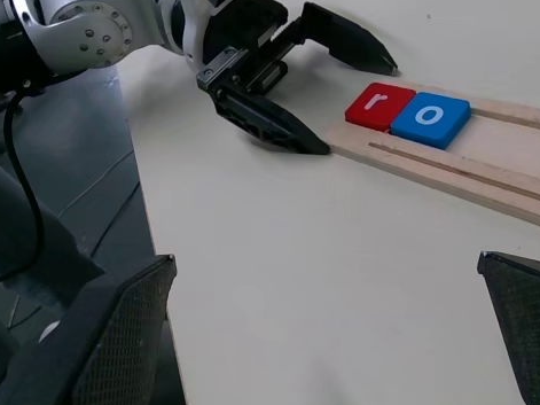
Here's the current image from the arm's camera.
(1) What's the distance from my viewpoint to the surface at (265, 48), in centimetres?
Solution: 31.4 centimetres
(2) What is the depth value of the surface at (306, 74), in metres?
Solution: 0.335 metres
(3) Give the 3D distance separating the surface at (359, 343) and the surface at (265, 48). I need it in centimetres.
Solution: 21.0 centimetres
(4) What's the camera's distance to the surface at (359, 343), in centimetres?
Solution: 19.4 centimetres
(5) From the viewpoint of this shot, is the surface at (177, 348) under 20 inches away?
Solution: yes
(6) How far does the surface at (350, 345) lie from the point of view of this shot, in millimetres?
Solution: 195 millimetres
